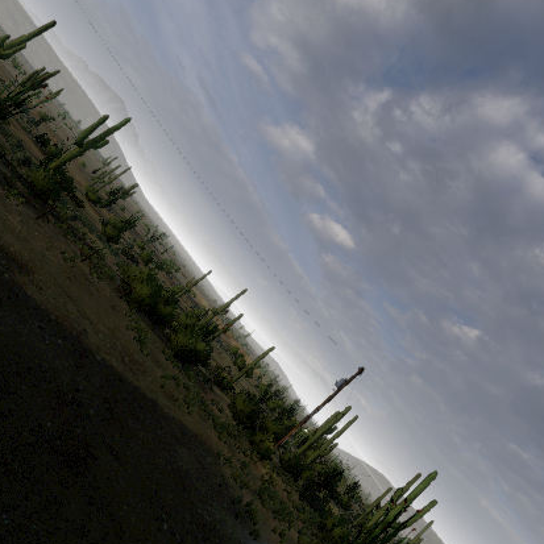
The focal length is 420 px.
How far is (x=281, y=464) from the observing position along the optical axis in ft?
89.3

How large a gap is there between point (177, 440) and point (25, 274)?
6807 millimetres

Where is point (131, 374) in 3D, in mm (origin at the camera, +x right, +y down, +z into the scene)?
(-4768, 3603, 15341)

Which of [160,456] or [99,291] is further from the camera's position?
[99,291]

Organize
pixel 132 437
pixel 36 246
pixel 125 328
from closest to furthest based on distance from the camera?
pixel 132 437, pixel 36 246, pixel 125 328

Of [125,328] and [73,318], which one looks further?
[125,328]

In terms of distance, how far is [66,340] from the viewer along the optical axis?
39.8ft

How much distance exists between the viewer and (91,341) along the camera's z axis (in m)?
14.0

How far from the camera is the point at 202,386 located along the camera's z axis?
25.1 m

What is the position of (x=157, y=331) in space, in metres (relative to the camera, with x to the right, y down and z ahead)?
(-6.40, 3.47, 25.31)

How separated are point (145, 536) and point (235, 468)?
11125mm

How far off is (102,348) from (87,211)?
131 ft

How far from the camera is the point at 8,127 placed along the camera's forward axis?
1699 inches

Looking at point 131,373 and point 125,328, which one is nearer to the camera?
point 131,373

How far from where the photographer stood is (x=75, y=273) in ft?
61.4

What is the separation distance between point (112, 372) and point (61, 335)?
225cm

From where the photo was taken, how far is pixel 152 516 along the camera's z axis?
29.8 feet

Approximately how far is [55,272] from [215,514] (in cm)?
1000

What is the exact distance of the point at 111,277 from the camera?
76.2 ft

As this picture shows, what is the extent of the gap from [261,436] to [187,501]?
12.9 meters

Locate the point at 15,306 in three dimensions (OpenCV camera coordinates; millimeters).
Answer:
(-5894, 836, 10790)

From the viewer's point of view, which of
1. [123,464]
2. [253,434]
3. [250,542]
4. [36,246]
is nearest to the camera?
[123,464]

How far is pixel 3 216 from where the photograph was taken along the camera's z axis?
15541 millimetres
